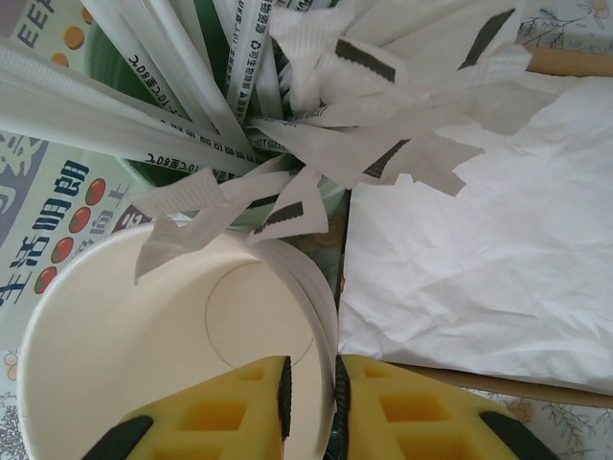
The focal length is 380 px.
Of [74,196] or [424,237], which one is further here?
[424,237]

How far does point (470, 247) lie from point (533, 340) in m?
0.066

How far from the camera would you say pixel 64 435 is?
0.112 m

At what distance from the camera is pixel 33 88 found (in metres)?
0.098

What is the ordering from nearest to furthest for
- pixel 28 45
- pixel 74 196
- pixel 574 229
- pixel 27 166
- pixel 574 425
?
pixel 28 45
pixel 27 166
pixel 74 196
pixel 574 229
pixel 574 425

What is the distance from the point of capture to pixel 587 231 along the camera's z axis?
9.00 inches

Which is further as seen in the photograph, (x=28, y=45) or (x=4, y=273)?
(x=4, y=273)

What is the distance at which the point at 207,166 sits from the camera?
150 mm

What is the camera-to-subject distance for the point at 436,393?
0.070 metres

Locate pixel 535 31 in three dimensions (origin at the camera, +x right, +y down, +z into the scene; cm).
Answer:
(17.7, -15.5, 28.8)

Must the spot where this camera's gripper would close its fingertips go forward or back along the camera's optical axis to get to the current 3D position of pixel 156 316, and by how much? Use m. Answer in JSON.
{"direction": "forward", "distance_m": 0.053}

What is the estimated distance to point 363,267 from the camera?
0.763 feet

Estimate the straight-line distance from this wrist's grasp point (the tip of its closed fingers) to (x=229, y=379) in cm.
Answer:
2.5

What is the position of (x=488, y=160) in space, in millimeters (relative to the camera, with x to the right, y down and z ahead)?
(115, -44, 238)

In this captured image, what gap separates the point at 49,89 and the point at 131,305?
0.074m

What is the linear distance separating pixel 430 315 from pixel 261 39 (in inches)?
7.04

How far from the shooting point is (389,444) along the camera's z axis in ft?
0.180

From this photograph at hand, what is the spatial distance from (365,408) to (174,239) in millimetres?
51

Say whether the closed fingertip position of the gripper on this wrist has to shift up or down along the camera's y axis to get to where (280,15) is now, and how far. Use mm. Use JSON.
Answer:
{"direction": "up", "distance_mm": 69}

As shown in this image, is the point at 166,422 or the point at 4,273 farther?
the point at 4,273

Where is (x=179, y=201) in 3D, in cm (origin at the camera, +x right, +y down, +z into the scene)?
(-3.0, -0.6, 8.6)

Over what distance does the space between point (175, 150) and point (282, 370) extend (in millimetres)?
93

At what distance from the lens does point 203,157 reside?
14.9 cm

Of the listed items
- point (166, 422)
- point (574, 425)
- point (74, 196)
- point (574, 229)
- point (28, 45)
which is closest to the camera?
point (166, 422)

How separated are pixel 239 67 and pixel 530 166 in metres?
0.189

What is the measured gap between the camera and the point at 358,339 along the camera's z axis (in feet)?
0.729

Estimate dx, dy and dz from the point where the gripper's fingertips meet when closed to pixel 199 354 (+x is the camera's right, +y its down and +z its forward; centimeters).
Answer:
(-4.8, 1.8, 6.7)
